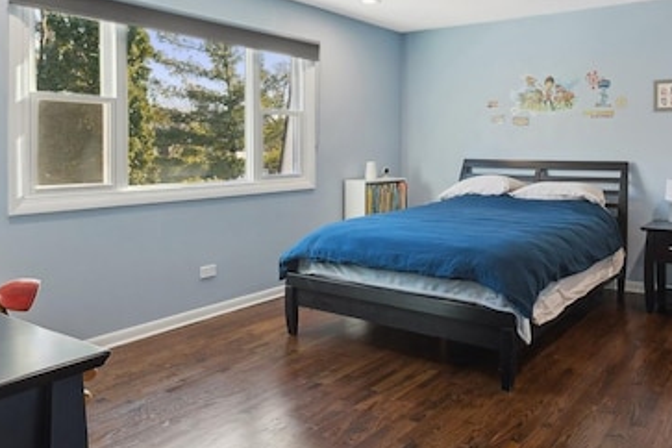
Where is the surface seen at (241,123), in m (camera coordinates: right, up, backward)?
(-0.73, 0.83, -4.75)

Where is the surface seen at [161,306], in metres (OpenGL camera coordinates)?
(-1.15, -0.54, -4.23)

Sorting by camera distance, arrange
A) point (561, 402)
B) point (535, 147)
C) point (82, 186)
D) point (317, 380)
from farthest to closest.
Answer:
point (535, 147)
point (82, 186)
point (317, 380)
point (561, 402)

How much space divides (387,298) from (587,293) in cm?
145

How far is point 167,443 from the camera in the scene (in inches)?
105

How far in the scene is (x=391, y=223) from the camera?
3.88 meters

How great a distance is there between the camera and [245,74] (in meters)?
4.70

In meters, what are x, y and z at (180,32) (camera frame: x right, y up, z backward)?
(-1.06, 1.36, -4.15)

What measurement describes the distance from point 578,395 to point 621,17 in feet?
10.9

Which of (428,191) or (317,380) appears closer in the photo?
(317,380)

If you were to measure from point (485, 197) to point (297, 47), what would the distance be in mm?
2095

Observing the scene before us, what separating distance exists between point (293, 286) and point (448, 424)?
5.15 ft

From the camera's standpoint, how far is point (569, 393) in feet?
9.29

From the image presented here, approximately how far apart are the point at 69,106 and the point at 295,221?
1947mm

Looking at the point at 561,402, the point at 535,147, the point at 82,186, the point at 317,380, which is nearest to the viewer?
the point at 561,402

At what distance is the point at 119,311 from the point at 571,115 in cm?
387

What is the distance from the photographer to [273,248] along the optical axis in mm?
4925

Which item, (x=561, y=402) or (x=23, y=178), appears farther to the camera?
(x=23, y=178)

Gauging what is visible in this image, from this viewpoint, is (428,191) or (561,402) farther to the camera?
(428,191)

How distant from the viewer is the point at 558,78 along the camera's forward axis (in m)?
4.84

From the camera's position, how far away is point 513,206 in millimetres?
4415

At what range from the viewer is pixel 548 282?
3.05 m

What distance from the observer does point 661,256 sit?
3935 millimetres
